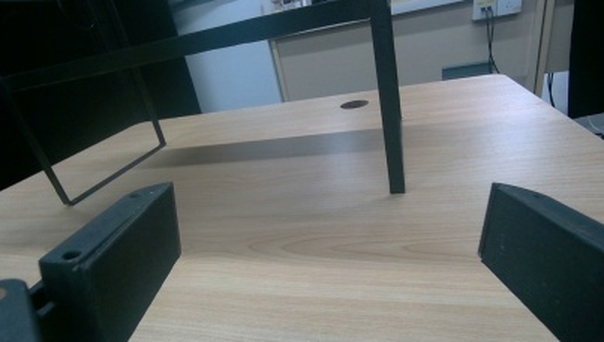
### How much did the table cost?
I can't tell the table's price from the photo.

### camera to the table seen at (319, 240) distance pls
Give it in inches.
9.0 inches

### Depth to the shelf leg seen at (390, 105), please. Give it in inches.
8.8 inches

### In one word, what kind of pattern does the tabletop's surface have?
Woodgrain

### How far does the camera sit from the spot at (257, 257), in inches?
8.9 inches

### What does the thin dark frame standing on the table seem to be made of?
Probably painted metal

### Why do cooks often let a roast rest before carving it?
Resting helps the meat keep more of its juices when it's cut.

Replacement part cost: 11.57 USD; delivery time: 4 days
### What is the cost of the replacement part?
The replacement part costs 11.57 USD.

